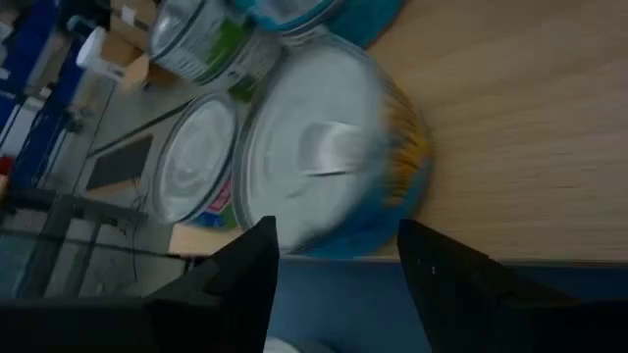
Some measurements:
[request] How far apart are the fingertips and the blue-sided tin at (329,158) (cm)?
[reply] 2.8 cm
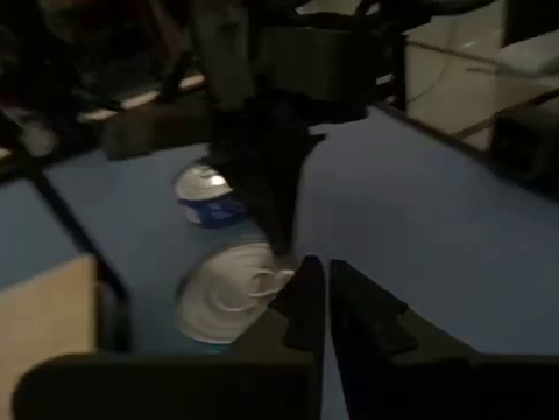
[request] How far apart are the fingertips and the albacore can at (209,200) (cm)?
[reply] 23.5 cm
